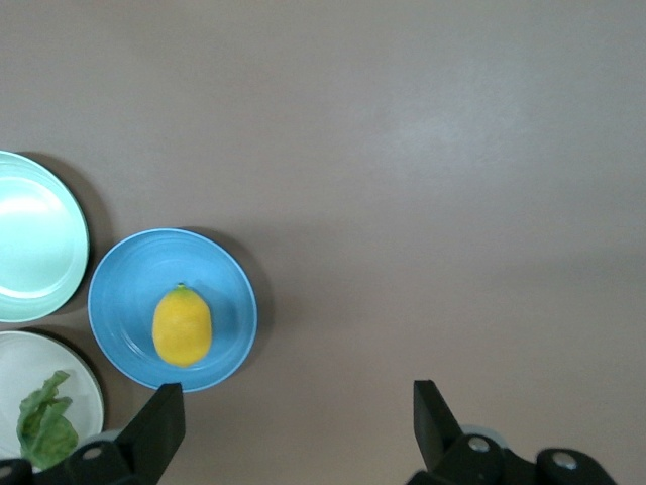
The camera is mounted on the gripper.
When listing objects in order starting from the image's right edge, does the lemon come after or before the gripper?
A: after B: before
A
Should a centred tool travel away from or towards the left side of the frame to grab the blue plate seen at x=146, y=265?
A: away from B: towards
B
